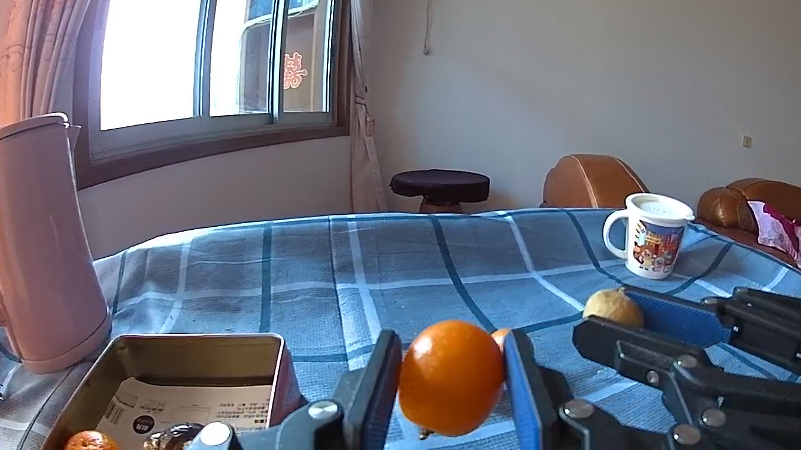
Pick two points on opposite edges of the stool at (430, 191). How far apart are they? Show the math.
Actual span: about 57.4 cm
Endpoints: (391, 191), (489, 191)
Span in pixels = 489 - 391 = 98 px
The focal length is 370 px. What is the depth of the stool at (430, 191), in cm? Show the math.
Distance = focal length * actual span / span in pixels = 370 * 57.4 / 98 = 216.7 cm
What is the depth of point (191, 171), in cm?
107.9
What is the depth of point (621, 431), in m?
0.068
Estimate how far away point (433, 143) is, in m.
2.523
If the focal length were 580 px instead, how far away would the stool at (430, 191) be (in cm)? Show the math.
Distance = focal length * actual span / span in pixels = 580 * 57.4 / 98 = 339.7 cm
